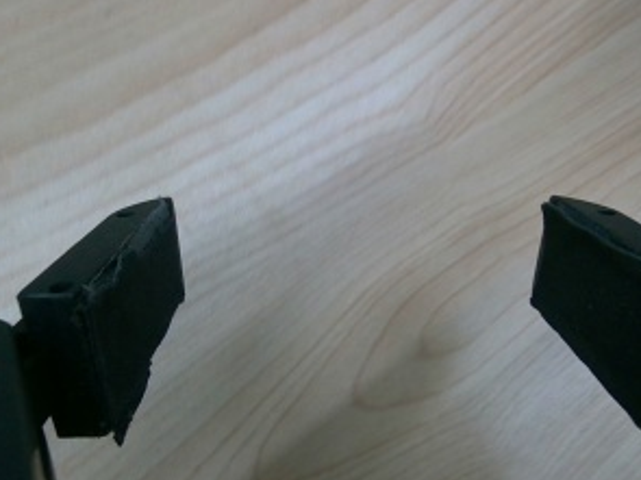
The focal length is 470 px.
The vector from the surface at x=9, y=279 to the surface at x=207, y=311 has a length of 2.1 inches.
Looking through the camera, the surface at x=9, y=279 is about 4.9 inches away.
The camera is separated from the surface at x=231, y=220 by 5.3 inches.
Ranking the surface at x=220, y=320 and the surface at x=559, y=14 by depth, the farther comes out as the surface at x=559, y=14.
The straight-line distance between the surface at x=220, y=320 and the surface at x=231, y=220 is 1.1 inches.
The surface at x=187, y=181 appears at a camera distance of 5.4 inches.
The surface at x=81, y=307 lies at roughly 2.7 inches from the camera.
